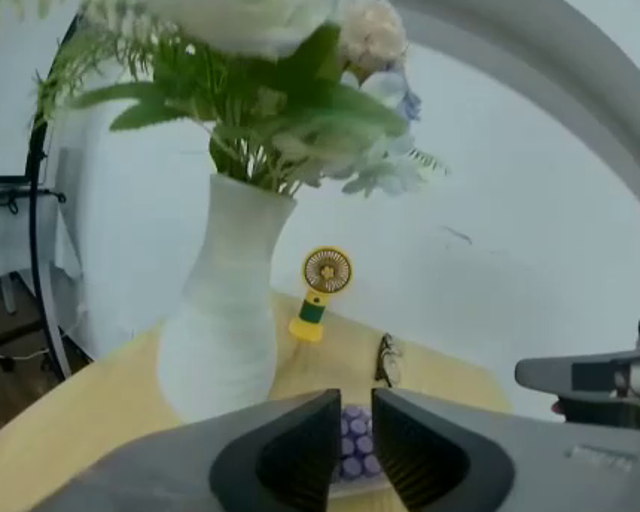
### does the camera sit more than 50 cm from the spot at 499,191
No.

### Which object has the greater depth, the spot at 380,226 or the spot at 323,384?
The spot at 380,226.

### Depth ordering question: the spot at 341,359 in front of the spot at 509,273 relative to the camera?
Yes.

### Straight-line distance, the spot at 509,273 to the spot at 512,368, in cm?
23.6 cm.

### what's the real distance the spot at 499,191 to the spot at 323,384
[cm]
44.3 cm.

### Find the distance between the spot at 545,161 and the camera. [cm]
29.8 cm.

